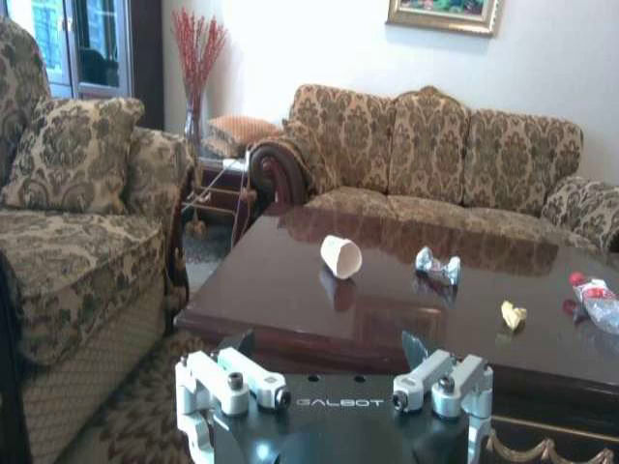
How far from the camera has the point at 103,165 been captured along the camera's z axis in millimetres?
1182

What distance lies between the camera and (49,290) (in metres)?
0.770

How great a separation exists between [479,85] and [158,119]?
102.62 inches

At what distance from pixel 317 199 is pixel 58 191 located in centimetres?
116.8

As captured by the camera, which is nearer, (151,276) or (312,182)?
(151,276)

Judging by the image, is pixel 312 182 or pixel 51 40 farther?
pixel 51 40

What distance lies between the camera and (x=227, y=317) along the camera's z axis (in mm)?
599

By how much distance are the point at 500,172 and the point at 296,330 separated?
2.144 m

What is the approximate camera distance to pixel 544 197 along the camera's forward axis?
218.7 centimetres

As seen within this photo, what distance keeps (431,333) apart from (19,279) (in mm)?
922

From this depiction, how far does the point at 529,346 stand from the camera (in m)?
0.626

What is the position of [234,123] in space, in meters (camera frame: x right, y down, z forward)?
(-0.569, -0.589, 2.241)

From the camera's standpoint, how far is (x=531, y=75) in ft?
7.887

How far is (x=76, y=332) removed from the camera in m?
0.828

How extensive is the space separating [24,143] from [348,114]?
178.9cm

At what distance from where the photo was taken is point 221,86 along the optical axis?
263.6 centimetres

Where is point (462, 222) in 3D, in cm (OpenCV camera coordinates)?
(82.1, -4.3, 173.8)

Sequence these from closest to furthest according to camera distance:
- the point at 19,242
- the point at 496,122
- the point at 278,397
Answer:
the point at 278,397 < the point at 19,242 < the point at 496,122

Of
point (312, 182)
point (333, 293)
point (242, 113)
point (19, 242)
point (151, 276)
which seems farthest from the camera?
point (242, 113)

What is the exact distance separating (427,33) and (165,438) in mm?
2567

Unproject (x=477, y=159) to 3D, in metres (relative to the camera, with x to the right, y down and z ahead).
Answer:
(1.158, -0.391, 2.232)

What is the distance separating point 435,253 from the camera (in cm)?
104.3
